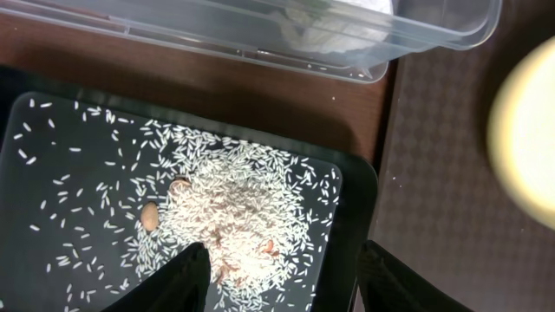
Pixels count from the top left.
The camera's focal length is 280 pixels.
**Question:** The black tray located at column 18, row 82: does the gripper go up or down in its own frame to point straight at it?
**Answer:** up

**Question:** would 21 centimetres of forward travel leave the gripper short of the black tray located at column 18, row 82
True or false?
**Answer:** False.

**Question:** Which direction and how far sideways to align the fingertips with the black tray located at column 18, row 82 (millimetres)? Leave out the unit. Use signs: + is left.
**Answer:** +164

